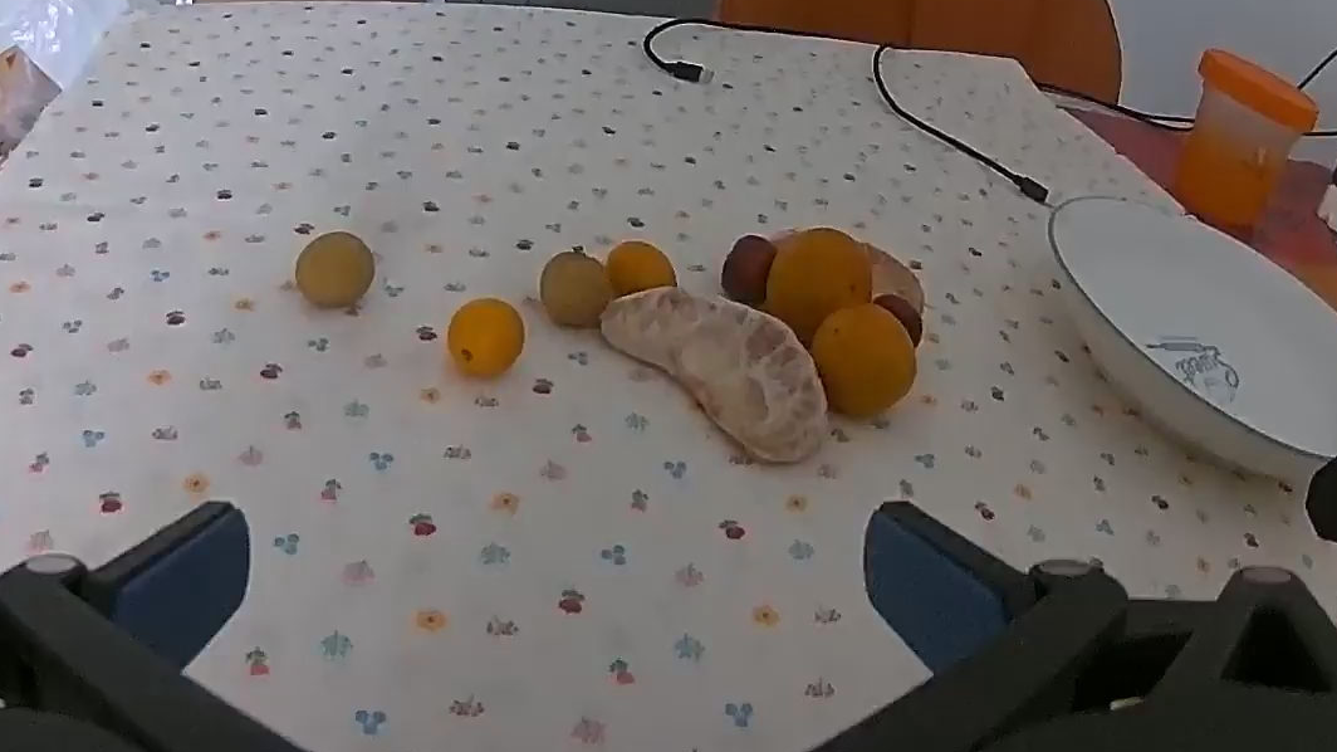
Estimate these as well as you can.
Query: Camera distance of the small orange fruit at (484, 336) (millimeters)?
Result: 308
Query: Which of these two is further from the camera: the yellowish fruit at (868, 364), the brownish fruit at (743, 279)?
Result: brownish fruit
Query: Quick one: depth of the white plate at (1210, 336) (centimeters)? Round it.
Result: 41
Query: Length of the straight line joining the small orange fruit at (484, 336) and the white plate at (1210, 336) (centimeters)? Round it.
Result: 38
